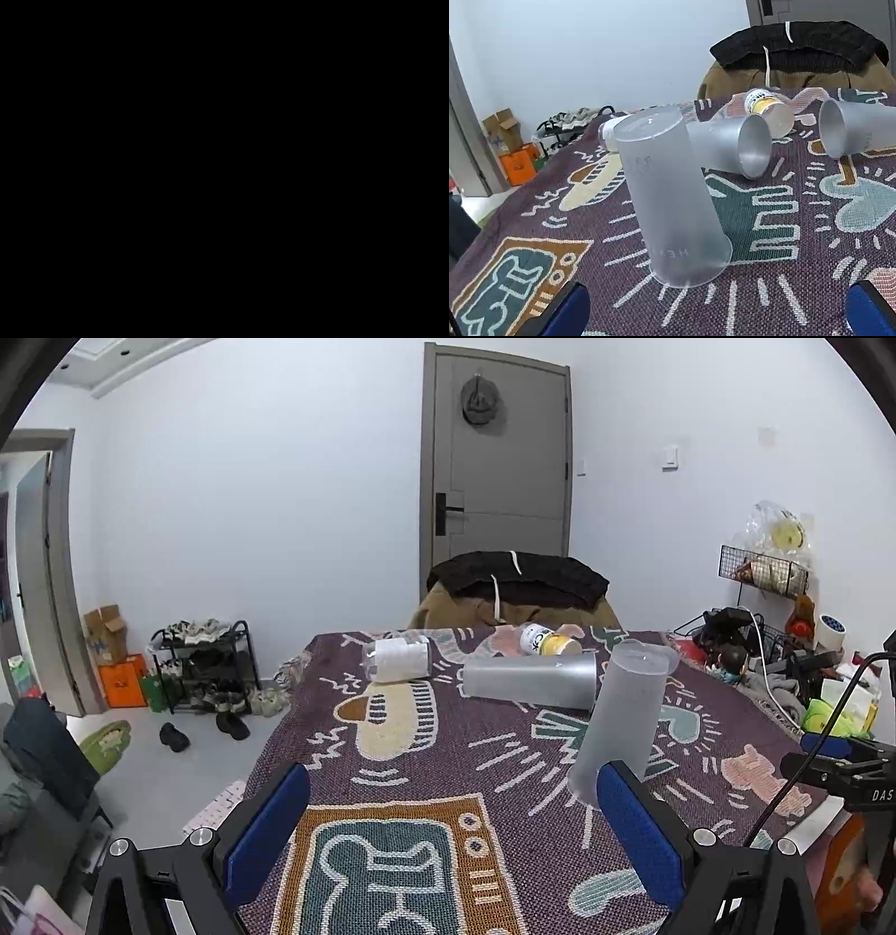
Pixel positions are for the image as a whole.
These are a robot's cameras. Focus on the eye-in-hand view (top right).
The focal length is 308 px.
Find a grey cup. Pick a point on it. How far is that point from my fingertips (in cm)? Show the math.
Where the fingertips would meet: at (719, 279), depth ≈ 12.9 cm
Grey cup: at (731, 146), depth ≈ 37.9 cm
Forward = object depth - fingertip depth = 37.9 - 12.9 = 25.0 cm
Right of the fingertips ≈ 1.8 cm
Down from the fingertips ≈ -9.7 cm
Straight-line distance = sqrt(forward^2 + right^2 + down^2) = sqrt(25.0^2 + 1.8^2 + (-9.7)^2) = 26.9 cm
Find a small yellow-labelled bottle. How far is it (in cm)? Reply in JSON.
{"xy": [769, 107], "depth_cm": 48.1}
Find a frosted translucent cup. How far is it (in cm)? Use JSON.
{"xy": [669, 196], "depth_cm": 24.5}
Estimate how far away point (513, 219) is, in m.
0.44
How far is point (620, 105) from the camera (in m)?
2.06
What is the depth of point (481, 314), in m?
0.28
